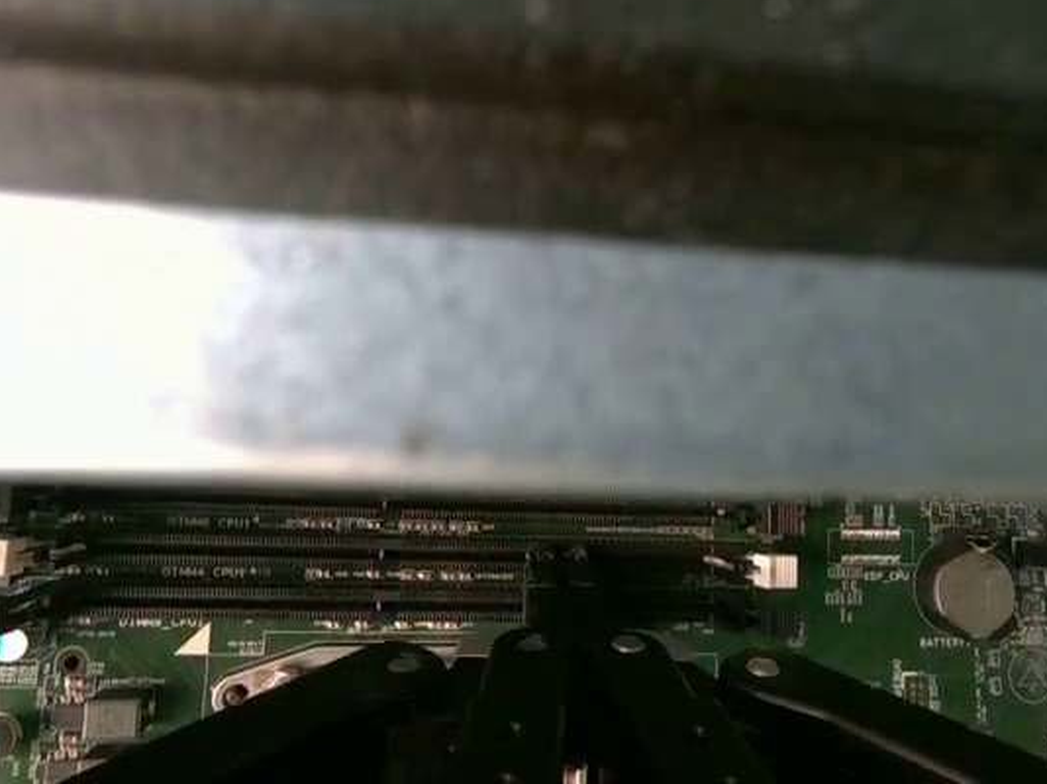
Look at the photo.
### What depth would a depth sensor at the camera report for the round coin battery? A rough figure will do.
176 mm.

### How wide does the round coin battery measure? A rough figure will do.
21 mm.

